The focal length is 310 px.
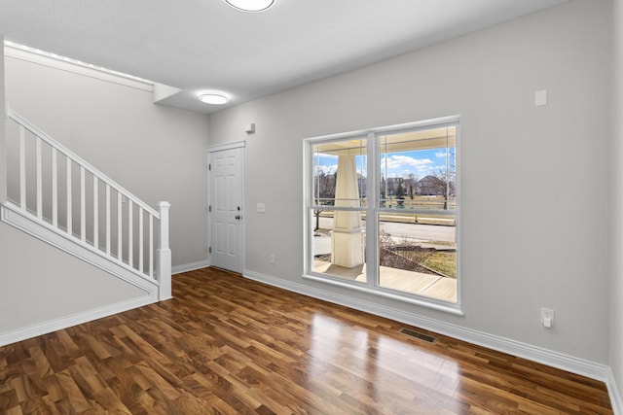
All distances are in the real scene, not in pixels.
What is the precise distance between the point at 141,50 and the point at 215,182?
2.63 metres

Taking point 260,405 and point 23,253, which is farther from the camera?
point 23,253

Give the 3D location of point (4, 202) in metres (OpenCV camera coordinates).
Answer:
(-2.67, -0.04, 2.70)

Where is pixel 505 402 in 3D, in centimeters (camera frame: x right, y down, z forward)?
(121, 122, 194)

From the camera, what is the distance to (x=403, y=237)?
331 centimetres

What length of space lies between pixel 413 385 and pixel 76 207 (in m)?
4.52

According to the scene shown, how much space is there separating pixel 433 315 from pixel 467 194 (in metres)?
1.18

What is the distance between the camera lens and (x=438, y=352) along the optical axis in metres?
2.56

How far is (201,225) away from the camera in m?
5.49

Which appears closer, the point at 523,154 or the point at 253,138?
the point at 523,154

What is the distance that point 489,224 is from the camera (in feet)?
8.69

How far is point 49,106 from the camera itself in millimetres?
3914

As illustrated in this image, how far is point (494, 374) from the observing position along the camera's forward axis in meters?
2.24

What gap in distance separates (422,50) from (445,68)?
0.31m

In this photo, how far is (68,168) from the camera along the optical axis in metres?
3.15

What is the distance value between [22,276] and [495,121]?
14.4 feet

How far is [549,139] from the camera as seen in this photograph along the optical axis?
2.34 metres

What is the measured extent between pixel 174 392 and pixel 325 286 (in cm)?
210

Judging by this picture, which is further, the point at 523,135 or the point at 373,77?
the point at 373,77

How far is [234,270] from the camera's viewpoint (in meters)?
5.18

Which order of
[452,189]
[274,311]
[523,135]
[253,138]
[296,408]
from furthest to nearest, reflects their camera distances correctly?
1. [253,138]
2. [274,311]
3. [452,189]
4. [523,135]
5. [296,408]

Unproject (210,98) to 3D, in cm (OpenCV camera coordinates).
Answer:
(-140, -151, 430)

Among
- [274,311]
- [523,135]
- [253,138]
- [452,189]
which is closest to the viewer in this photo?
[523,135]
